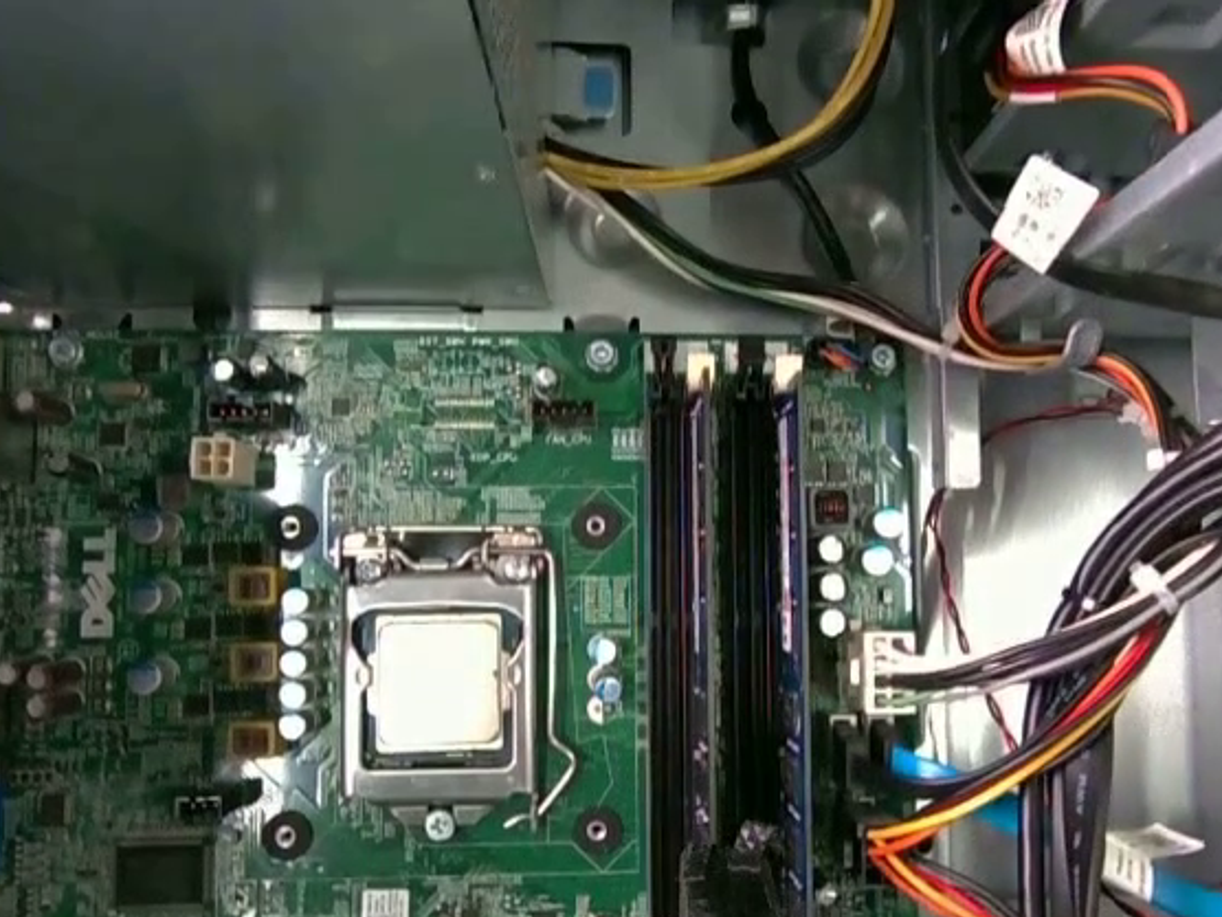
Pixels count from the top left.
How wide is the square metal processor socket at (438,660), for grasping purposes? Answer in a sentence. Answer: The physical width of the square metal processor socket at (438,660) comes out to 3.1 centimetres.
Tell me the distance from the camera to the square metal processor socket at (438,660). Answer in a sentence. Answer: The range from the camera to the square metal processor socket at (438,660) is 20.8 centimetres.
